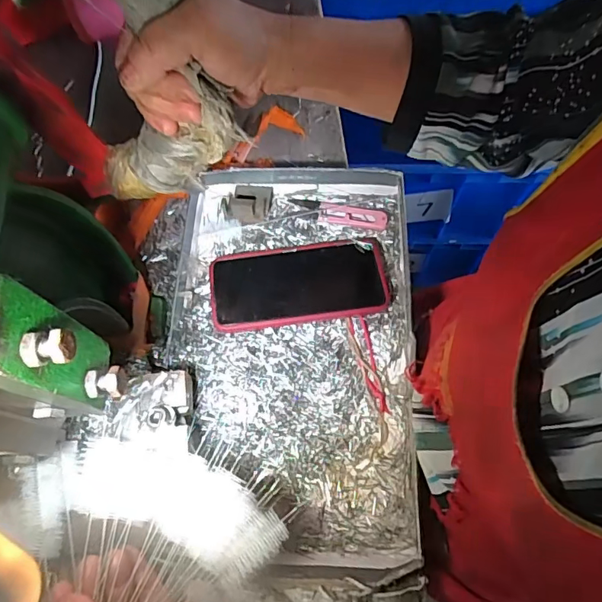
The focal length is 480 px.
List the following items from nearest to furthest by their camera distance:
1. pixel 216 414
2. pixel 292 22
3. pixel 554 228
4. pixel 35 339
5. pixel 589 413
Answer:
pixel 35 339, pixel 589 413, pixel 554 228, pixel 292 22, pixel 216 414

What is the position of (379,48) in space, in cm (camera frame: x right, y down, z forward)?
(5.1, -16.4, 31.1)

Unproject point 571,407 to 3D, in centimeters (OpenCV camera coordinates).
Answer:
(13.1, 5.2, 23.1)

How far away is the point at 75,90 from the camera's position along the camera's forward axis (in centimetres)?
59.1

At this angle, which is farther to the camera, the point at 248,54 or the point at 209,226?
the point at 209,226

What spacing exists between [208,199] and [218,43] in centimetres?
26.6

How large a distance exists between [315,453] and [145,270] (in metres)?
0.243

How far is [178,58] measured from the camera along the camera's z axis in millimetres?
251

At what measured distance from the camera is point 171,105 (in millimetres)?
284

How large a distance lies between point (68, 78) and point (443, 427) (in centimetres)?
57.7

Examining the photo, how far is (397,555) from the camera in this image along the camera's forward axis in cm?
37.2

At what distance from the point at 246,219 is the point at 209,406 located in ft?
0.633

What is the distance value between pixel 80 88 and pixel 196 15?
1.425 ft

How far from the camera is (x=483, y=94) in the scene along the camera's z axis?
33.8 cm

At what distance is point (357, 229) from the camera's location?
1.587 ft

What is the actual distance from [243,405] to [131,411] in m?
0.093

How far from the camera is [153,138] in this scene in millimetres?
326

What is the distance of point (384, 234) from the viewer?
0.486 meters

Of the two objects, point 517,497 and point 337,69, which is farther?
point 337,69

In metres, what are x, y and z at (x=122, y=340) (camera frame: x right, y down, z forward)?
(-0.140, 0.031, 0.373)

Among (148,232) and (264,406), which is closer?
(264,406)

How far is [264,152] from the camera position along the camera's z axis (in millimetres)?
525

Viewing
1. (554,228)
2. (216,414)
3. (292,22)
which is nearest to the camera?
(554,228)
